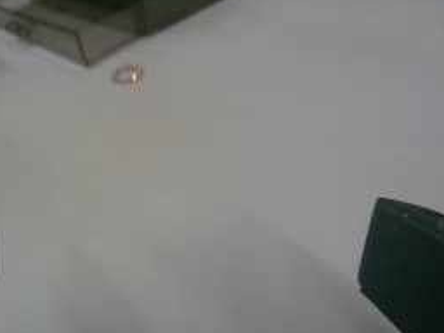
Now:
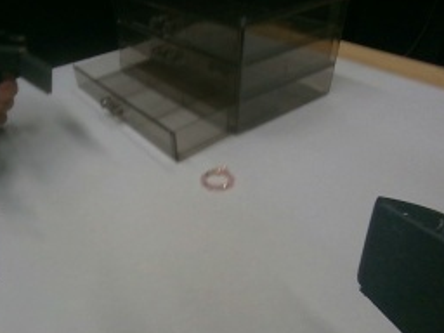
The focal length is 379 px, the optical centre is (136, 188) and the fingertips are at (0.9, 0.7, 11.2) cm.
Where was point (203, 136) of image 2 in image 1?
[113, 42]
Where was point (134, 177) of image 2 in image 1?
[44, 88]
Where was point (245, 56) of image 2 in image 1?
out of view
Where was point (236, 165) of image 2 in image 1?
[146, 61]
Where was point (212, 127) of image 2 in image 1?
[121, 34]
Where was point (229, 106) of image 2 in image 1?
[134, 6]
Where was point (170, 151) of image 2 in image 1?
[80, 59]
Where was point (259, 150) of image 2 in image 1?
[170, 46]
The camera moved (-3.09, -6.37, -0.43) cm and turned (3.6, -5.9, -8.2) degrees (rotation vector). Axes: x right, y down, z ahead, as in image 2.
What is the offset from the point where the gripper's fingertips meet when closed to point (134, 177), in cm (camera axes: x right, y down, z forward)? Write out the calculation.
In image 1: (44, 88)
Lens distortion: small
Without the rotation = (44, 88) rotated by (-3.6, 5.9, 8.2) degrees = (98, 106)
Shift in y = 106 - 177 = -71 px
Pixels from centre = 106 - 188 = -82 px
Depth = (focal length * move down - pixels from centre * move ahead) / shift = (379 * (-6.37) - (-82) * (-0.43)) / (-71) = (-2414.23 - 35.26) / (-71) = -2449.49 / (-71) = 34.5 cm
Right of the camera = (x - centre x) * depth / focal length = (134 - 136) * 34.5 / 379 = -0.2 cm
Down from the camera = (y - centre y) * depth / focal length = (177 - 188) * 34.5 / 379 = -1.0 cm
From the fingertips = (right, down, depth) - fingertips = (-0.2, -1.0, 34.5) - (0.9, 0.7, 11.2) = (-1.1, -1.7, 23.3) cm
Would the fingertips close on that exact spot? no
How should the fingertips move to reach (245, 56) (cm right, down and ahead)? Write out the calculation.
In image 1: out of view, so can't triangulate
Depth: about 31.9 cm
Right of the camera = (x - centre x) * depth / focal length = (245 - 136) * 31.9 / 379 = 9.2 cm
Down from the camera = (y - centre y) * depth / focal length = (56 - 188) * 31.9 / 379 = -11.1 cm
From the fingertips = (right, down, depth) - fingertips = (9.2, -11.1, 31.9) - (0.9, 0.7, 11.2) = (8.3, -11.8, 20.7) cm
Would the fingertips close on that exact spot? no
